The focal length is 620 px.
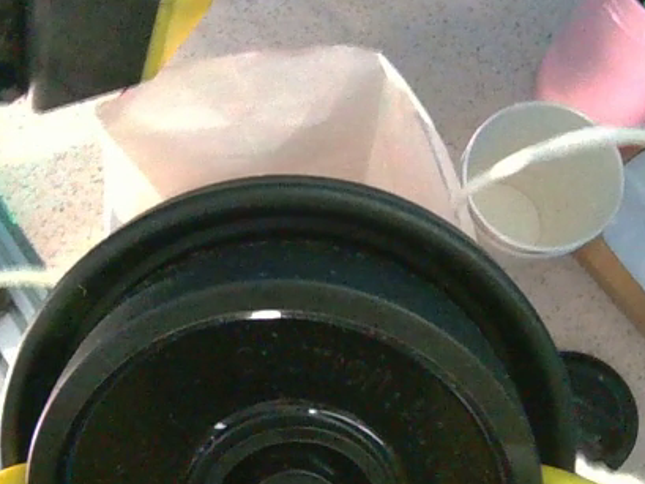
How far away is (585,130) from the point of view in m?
0.36

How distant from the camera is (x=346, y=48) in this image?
22.6 cm

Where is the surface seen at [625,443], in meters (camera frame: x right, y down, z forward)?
(0.198, 0.133, 0.410)

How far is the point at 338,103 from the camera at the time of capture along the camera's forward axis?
251 millimetres

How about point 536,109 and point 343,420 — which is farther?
point 536,109

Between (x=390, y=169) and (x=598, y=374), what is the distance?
9.77 inches

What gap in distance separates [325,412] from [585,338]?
42.8 centimetres

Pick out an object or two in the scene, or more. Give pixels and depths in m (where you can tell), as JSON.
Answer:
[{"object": "string handle", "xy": [625, 133]}, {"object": "takeout coffee", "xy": [278, 431], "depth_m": 0.075}]

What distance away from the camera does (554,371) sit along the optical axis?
0.09 meters

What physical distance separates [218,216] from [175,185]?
21.9cm

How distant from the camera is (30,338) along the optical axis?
0.288ft

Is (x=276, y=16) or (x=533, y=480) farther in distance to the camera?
(x=276, y=16)

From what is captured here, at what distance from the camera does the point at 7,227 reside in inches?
19.16

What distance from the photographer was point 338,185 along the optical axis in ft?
0.28

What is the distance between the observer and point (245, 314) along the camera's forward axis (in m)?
0.07

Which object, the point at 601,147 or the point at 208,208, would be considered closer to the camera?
the point at 208,208

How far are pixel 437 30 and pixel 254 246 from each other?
1.575 feet

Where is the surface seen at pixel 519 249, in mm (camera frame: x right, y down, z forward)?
(109, 5, 350)
